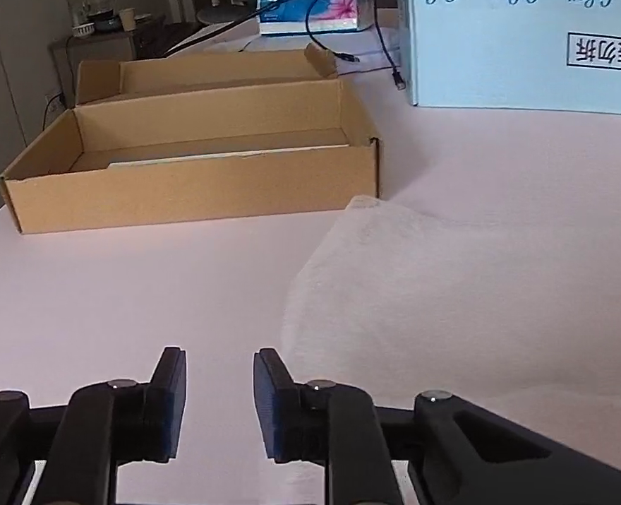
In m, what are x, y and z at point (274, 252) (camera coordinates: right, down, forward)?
(-0.023, 0.000, 0.333)

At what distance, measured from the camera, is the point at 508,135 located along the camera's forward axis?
0.470 metres

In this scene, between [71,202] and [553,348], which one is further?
[71,202]

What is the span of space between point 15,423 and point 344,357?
7.50 inches

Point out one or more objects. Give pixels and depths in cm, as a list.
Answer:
- cardboard box (193, 164): 34.2 cm

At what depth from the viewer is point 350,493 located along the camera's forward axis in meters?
0.067

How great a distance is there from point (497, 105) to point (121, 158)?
394mm

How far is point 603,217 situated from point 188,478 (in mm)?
322

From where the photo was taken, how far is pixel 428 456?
86 mm

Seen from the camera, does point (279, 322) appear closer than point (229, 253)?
Yes

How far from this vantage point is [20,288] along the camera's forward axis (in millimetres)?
310

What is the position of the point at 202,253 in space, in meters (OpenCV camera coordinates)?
(-0.069, 0.001, 0.337)

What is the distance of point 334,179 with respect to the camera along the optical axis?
35.8 cm

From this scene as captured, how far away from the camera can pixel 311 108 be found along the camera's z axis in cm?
49.2

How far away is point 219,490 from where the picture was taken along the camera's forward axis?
195mm

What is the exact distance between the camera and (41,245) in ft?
1.155

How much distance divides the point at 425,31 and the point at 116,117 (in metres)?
0.323

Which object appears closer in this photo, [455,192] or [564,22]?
[455,192]
